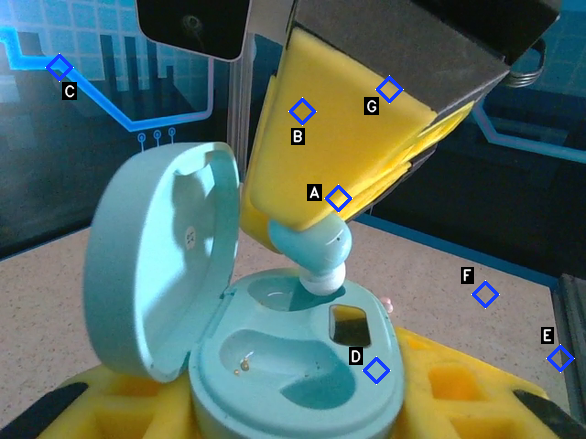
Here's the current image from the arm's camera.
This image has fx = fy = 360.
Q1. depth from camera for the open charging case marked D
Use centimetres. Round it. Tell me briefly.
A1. About 6cm from the camera.

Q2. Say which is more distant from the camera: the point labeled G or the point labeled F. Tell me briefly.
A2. The more distant is the point labeled F.

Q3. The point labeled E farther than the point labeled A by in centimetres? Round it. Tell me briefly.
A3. Approximately 37cm.

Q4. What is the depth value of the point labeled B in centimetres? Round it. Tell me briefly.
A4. Around 7cm.

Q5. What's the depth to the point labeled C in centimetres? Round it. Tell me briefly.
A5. Depth: 51cm.

